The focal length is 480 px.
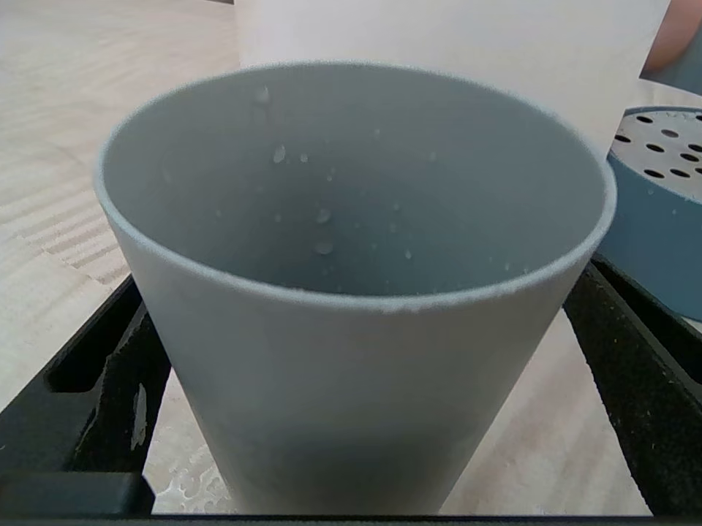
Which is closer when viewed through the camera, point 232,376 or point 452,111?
point 232,376

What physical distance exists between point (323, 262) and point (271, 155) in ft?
0.116

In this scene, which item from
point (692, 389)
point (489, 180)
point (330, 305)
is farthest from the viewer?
point (489, 180)

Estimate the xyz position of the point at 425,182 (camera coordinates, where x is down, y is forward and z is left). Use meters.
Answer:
(-0.019, 0.113, -0.018)

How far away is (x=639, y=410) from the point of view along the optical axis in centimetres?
8.7

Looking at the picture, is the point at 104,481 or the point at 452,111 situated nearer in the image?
the point at 104,481

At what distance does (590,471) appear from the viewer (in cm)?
16.0

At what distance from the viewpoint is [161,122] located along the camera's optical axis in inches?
3.38

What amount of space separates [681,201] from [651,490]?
0.151 metres

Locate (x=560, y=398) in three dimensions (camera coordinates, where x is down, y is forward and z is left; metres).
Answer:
(0.052, 0.183, -0.080)

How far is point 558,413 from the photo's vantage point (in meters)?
0.178

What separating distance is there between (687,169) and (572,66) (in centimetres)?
8.0

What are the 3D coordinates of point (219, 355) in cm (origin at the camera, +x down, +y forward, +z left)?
(1.3, 6.4, 1.8)

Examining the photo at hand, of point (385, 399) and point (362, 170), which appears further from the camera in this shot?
point (362, 170)

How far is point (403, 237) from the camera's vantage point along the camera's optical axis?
4.87 inches

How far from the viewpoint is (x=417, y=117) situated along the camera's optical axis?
0.106 m

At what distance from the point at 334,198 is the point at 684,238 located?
16.2 centimetres

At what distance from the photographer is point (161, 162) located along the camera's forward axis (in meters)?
0.089

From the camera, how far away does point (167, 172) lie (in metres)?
0.090

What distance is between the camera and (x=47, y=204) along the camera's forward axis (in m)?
0.271

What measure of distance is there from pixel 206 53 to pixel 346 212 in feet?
1.442

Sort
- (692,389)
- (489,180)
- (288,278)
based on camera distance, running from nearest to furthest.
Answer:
(692,389) → (489,180) → (288,278)

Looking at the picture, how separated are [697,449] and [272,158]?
9.6cm
